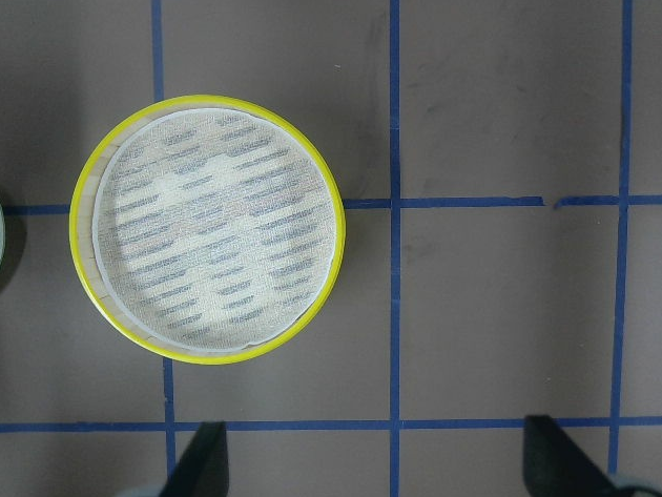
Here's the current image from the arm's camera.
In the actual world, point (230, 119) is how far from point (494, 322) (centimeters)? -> Around 33.5 centimeters.
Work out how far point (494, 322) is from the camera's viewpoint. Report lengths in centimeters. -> Maybe 51.2 centimeters.
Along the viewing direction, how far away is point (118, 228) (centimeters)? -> The camera is 42.1 centimeters from point (118, 228).
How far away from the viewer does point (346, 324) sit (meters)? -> Maybe 0.516 meters.
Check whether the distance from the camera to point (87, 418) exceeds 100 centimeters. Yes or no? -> No
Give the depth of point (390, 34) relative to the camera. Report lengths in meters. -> The depth is 0.487 meters.
